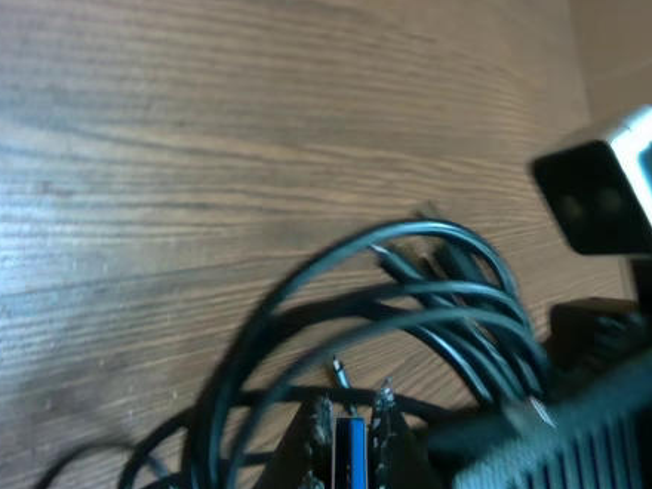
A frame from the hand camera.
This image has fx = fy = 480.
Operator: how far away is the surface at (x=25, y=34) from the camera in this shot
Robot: approx. 220 millimeters
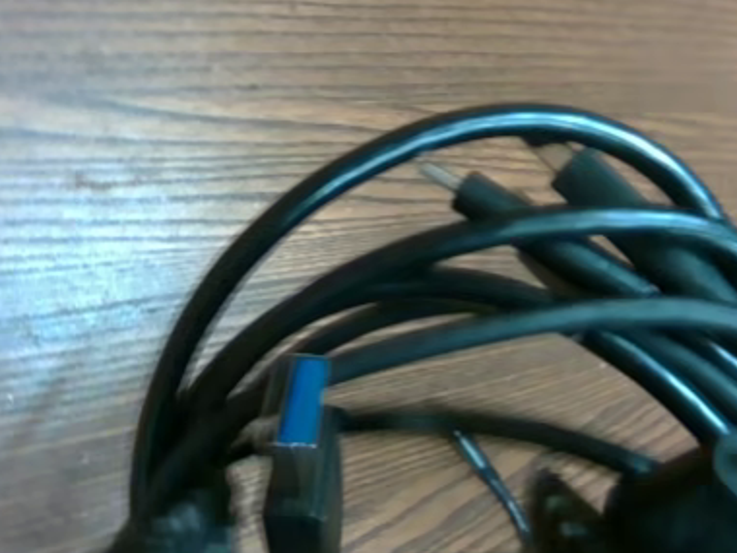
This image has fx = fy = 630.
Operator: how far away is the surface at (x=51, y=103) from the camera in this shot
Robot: approx. 214 millimeters
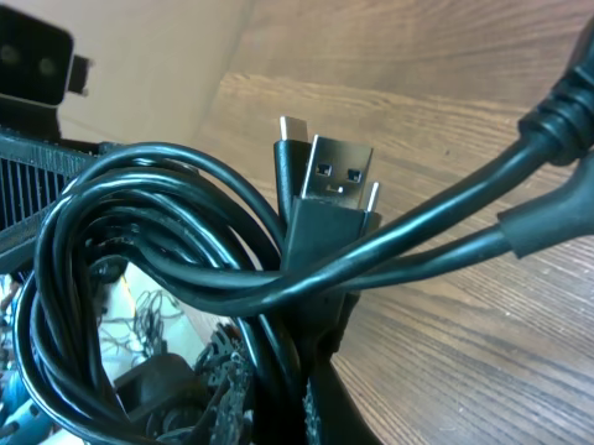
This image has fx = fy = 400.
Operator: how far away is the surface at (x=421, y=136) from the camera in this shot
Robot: approx. 413 millimeters
